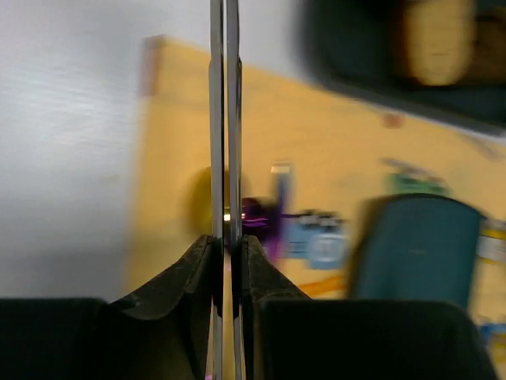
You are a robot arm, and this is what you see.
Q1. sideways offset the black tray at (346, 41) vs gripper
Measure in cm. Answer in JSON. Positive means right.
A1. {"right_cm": 8.4}

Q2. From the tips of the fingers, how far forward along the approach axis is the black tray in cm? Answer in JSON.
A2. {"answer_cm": 17.5}

